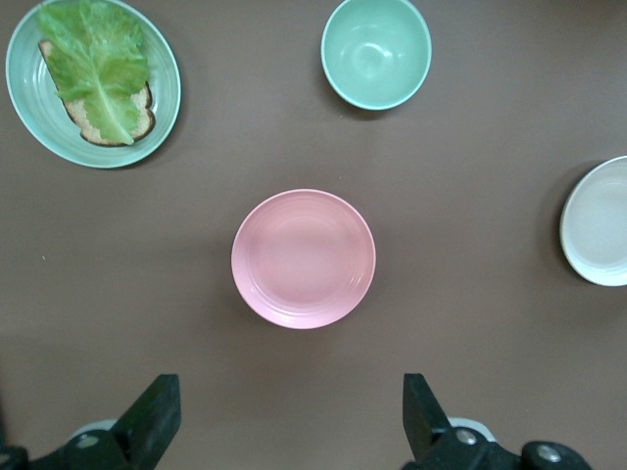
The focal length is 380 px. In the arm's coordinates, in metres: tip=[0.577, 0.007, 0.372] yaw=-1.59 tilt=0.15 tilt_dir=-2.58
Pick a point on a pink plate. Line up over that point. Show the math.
Pink plate: at (305, 258)
Spot straight below the gripper: (286, 225)
Error right in the image ≈ 0.026 m
Error up in the image ≈ -0.050 m
Image right, in the arm's axes = (cos(yaw), sin(yaw)) = (cos(-1.59), sin(-1.59)) = (-0.019, -1.000)
Image up, in the arm's axes = (-sin(yaw), cos(yaw)) = (1.000, -0.019)
Move = error right * image right + error up * image up = 0.026 * (-0.019, -1.000) + (-0.050) * (1.000, -0.019) = (-0.050, -0.025) m
Target = tip + move = (0.577, 0.007) + (-0.050, -0.025) = (0.527, -0.018) m
Distance to move = sqrt((-0.050)^2 + (-0.025)^2) = 0.056 m
Lined up before the move (within 0.02 m)? 0.056 >= 0.02, so no
